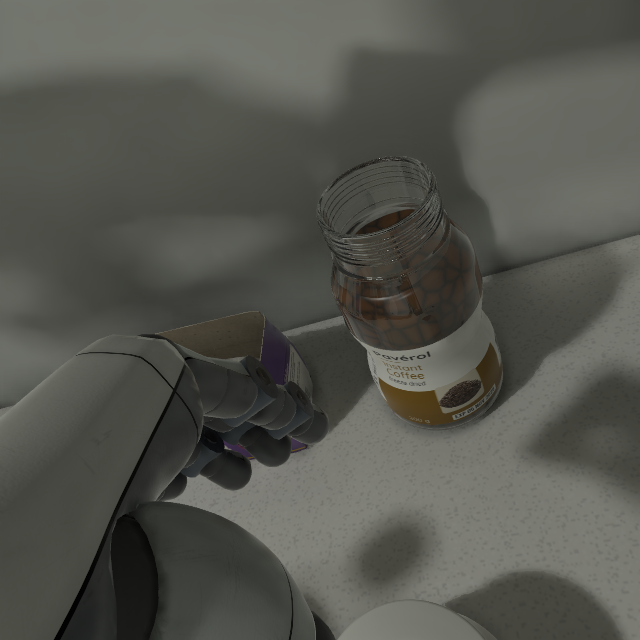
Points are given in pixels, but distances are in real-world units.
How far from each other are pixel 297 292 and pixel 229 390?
305mm

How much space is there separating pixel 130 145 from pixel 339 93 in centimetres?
12.9

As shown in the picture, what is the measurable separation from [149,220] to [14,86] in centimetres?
10.9

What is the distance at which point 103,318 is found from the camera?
0.478 meters

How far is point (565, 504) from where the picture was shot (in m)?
0.332

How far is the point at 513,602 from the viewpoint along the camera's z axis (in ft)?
1.018

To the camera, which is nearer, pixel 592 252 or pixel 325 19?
pixel 325 19

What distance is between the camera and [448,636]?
0.245 metres

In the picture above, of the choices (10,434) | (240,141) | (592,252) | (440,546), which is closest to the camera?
(10,434)

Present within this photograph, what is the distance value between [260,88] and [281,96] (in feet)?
0.041

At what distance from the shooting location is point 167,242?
424 mm

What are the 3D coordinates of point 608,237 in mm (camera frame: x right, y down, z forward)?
(205, -58, 434)

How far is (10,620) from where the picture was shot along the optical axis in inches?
2.73

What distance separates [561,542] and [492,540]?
0.115ft

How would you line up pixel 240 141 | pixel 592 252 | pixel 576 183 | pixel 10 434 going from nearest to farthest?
pixel 10 434 < pixel 240 141 < pixel 576 183 < pixel 592 252

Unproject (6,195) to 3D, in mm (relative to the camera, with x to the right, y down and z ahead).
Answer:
(-201, -80, 391)

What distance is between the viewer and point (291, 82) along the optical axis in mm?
342

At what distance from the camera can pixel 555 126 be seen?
368 mm

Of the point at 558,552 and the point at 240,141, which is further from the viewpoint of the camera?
the point at 240,141

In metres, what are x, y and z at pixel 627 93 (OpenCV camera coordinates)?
(0.178, -0.131, 0.354)

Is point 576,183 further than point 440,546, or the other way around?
point 576,183

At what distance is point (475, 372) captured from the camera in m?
0.351

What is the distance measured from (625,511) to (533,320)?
0.457 ft
